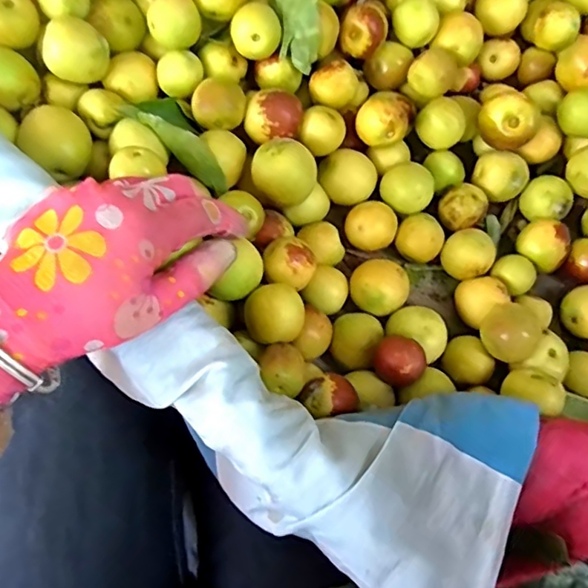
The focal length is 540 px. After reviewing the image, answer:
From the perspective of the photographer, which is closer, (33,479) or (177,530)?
(33,479)

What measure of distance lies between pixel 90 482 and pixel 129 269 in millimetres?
197

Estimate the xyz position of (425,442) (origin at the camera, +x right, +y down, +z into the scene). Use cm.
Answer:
(6.5, 7.4, 26.8)

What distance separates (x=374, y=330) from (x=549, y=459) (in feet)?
0.393

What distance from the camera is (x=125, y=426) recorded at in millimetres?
377

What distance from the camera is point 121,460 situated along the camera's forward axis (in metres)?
0.377

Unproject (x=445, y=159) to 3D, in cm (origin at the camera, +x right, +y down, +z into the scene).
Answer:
(10.9, -9.7, 38.8)

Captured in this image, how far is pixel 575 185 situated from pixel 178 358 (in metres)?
0.301

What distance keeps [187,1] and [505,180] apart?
0.246m

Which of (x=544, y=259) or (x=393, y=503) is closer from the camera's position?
(x=393, y=503)

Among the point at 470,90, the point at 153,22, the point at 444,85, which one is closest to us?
the point at 153,22

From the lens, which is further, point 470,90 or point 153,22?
point 470,90

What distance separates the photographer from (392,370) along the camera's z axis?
31.8 cm

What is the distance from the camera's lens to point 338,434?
0.267 meters

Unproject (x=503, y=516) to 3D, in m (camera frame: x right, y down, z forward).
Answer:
(0.103, 0.109, 0.266)

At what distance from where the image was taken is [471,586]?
25.3 centimetres

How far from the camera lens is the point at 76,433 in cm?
37.1

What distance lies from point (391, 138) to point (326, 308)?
0.409 ft

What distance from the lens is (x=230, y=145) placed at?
347 mm

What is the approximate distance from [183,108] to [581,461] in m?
0.315

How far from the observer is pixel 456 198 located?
37.6 centimetres

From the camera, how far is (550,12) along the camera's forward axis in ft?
1.313

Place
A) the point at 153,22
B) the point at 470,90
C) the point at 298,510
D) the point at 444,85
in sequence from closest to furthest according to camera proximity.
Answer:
the point at 298,510 → the point at 153,22 → the point at 444,85 → the point at 470,90
